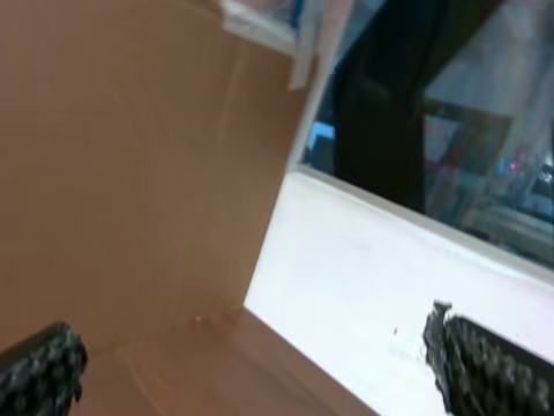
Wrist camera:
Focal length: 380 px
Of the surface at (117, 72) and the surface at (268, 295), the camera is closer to the surface at (117, 72).
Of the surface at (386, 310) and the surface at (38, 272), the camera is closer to the surface at (38, 272).
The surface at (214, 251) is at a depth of 76.5 centimeters.
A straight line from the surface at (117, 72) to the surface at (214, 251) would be 40.0 centimeters long.
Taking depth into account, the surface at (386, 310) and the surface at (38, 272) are 58.2 centimeters apart.
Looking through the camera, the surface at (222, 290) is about 84.0 centimeters away.
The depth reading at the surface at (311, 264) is 81.0 centimeters.
